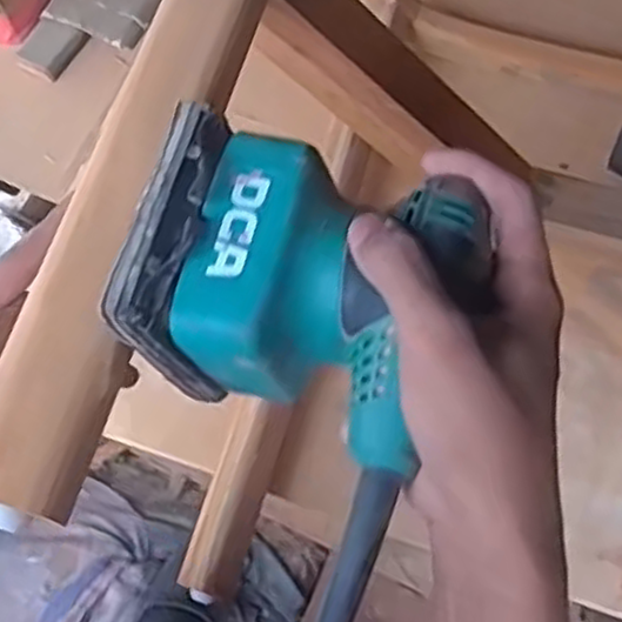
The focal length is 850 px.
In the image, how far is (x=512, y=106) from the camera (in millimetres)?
1001

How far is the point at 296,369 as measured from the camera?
342 mm

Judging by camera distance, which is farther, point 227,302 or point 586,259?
point 586,259

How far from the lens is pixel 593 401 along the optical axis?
0.871 meters

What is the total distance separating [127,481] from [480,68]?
0.892 m

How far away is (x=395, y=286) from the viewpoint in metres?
0.294

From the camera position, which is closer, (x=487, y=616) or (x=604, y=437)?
(x=487, y=616)

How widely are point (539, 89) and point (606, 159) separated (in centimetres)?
11.2

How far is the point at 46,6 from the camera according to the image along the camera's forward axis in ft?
3.372

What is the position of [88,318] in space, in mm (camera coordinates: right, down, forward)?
(-87, 3, 330)

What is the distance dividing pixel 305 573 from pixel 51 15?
37.70 inches

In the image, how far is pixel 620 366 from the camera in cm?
89.1

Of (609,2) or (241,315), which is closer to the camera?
(241,315)

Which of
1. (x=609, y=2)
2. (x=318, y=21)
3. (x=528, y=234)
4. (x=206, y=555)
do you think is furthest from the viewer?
(x=609, y=2)

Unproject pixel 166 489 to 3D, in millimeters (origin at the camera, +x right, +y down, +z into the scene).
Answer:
(-246, 300, 1446)

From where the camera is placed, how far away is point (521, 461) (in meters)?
0.290

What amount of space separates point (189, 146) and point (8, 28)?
800mm

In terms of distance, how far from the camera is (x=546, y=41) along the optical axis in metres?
1.010

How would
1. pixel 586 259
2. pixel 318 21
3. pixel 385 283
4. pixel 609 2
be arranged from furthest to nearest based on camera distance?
pixel 609 2, pixel 586 259, pixel 318 21, pixel 385 283

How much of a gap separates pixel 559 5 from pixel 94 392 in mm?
965

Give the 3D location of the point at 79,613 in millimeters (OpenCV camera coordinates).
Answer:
(-356, 461, 1319)

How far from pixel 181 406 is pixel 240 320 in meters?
0.535

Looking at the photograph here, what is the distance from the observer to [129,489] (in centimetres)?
144.6
